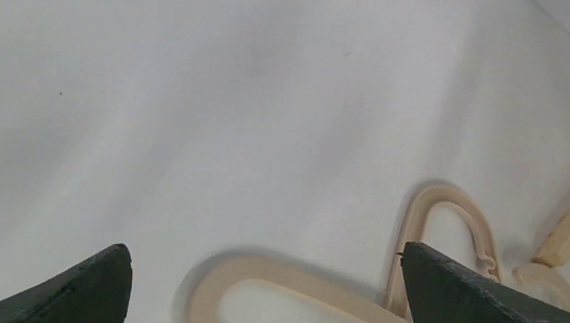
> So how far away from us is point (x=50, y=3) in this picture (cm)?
29.5
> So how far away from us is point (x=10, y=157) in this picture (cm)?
24.8
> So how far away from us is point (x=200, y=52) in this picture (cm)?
32.9
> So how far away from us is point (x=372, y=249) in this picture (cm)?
32.4
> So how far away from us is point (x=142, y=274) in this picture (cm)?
25.2
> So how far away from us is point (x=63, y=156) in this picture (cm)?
26.0
